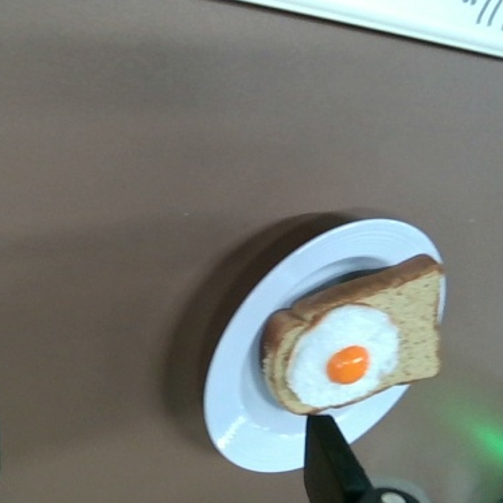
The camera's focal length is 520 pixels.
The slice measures 14.0 centimeters across.
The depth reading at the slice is 37.6 centimeters.
